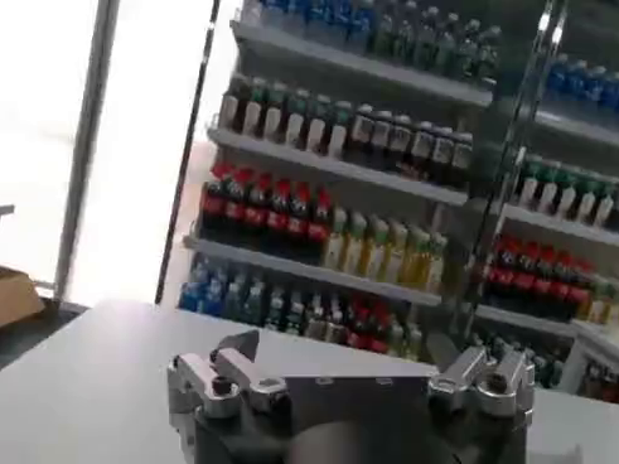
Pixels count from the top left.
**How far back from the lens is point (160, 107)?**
1.930 m

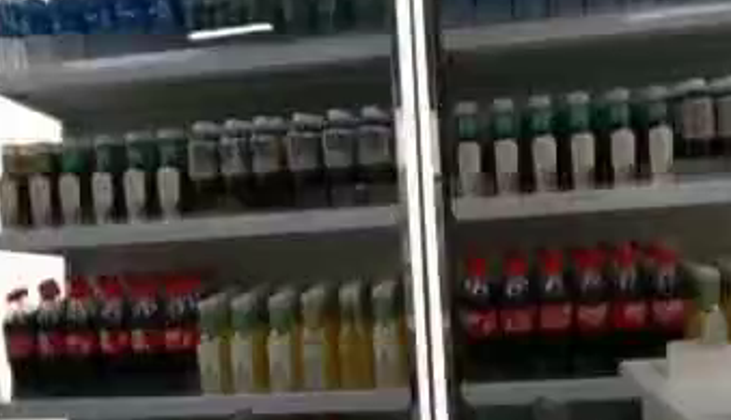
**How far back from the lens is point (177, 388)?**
1.443 m

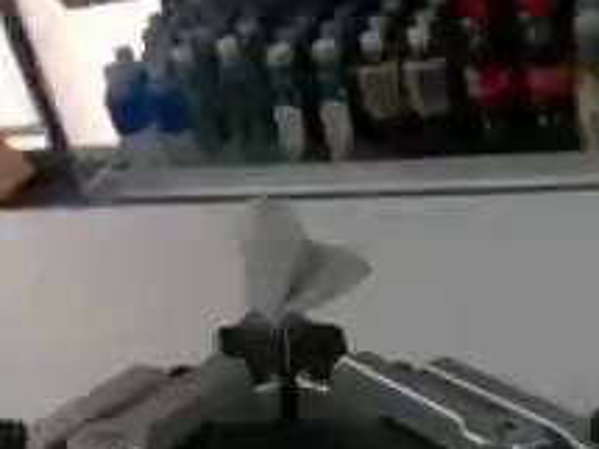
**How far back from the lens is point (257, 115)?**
1.386 m

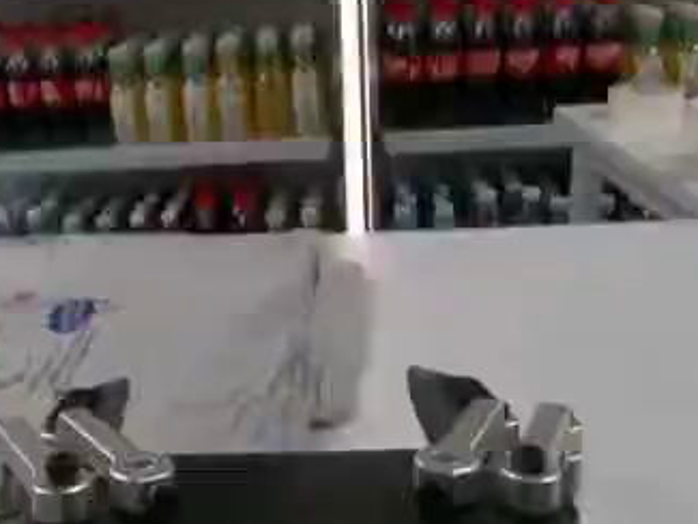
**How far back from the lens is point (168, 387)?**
0.401 m

